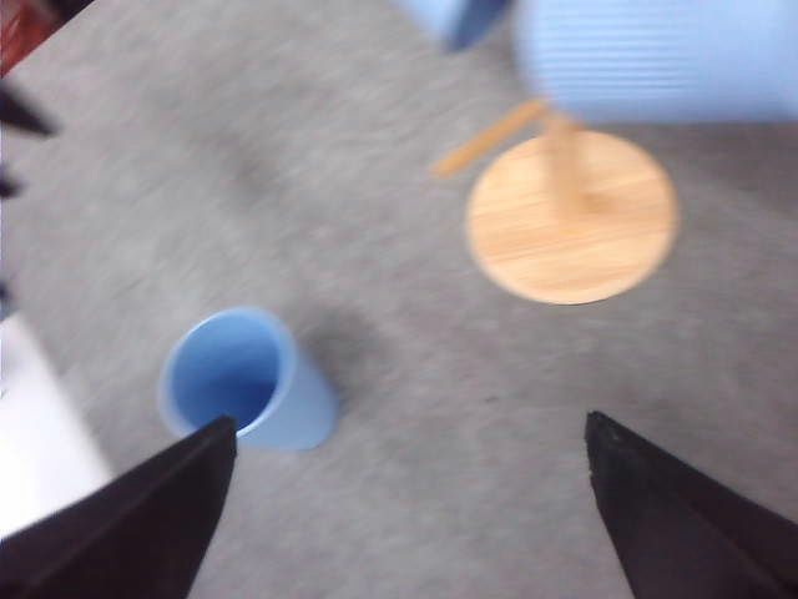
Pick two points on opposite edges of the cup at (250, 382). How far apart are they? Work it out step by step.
True size ≈ 7.9 cm
Endpoints: (243, 442), (260, 311)
Size in the image = sqrt((260 - 243)^2 + (442 - 311)^2) = 132 px
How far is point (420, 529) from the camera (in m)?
0.37
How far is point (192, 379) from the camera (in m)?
0.35
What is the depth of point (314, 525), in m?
0.39
